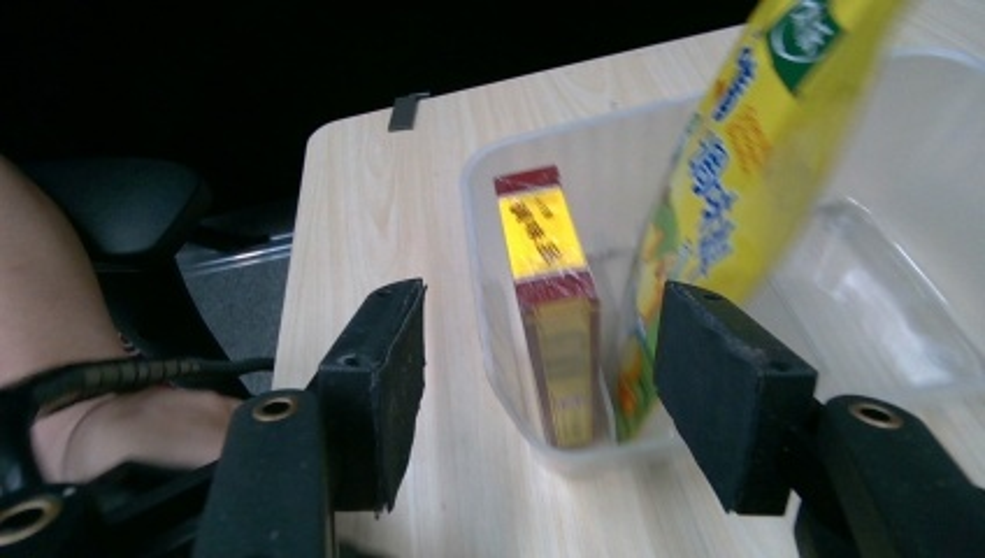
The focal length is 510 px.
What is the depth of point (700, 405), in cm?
8.6
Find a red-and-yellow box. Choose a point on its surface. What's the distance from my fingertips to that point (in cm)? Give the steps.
Where the fingertips would meet: at (531, 318), depth ≈ 11.2 cm
Red-and-yellow box: at (554, 315), depth ≈ 15.0 cm
Forward = object depth - fingertip depth = 15.0 - 11.2 = 3.8 cm
Right of the fingertips ≈ 1.0 cm
Down from the fingertips ≈ 0.2 cm
Straight-line distance = √(forward² + right² + down²) = √(3.8² + 1.0² + 0.2²) = 3.9 cm
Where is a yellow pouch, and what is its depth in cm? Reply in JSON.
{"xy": [719, 175], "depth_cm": 16.6}
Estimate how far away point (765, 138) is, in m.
0.147
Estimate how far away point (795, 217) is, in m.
0.109
